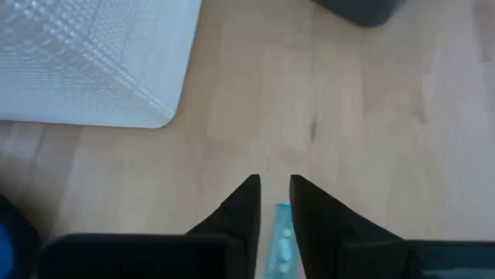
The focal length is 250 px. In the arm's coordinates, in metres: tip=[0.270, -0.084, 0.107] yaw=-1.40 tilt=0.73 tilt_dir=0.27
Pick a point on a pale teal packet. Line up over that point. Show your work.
Pale teal packet: at (281, 237)
Going straight down, the gripper lands at: (274, 211)
Gap right in the image ≈ 0.005 m
Gap up in the image ≈ -0.020 m
Image right, in the arm's axes = (cos(yaw), sin(yaw)) = (cos(-1.40), sin(-1.40)) = (0.170, -0.985)
Image up, in the arm's axes = (-sin(yaw), cos(yaw)) = (0.985, 0.170)
Move = gap right × image right + gap up × image up = 0.005 × (0.170, -0.985) + (-0.020) × (0.985, 0.170) = (-0.019, -0.008) m
Goal = tip + move = (0.270, -0.084) + (-0.019, -0.008) = (0.251, -0.092) m
Distance to move = √((-0.019)² + (-0.008)²) = 0.021 m
Lined up before moving (within 0.02 m)? 0.021 ≥ 0.02, so no
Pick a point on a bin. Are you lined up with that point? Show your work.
Bin: at (85, 70)
Going straight down, the gripper lands at: (274, 211)
Gap right in the image ≈ -0.108 m
Gap up in the image ≈ 0.071 m
Image right, in the arm's axes = (cos(yaw), sin(yaw)) = (cos(-1.40), sin(-1.40)) = (0.170, -0.985)
Image up, in the arm's axes = (-sin(yaw), cos(yaw)) = (0.985, 0.170)
Move = gap right × image right + gap up × image up = -0.108 × (0.170, -0.985) + 0.071 × (0.985, 0.170) = (0.052, 0.118) m
Goal = tip + move = (0.270, -0.084) + (0.052, 0.118) = (0.322, 0.034) m
Distance to move = √(0.052² + 0.118²) = 0.129 m
Lined up (within 0.02 m)? 0.129 ≥ 0.02, so no
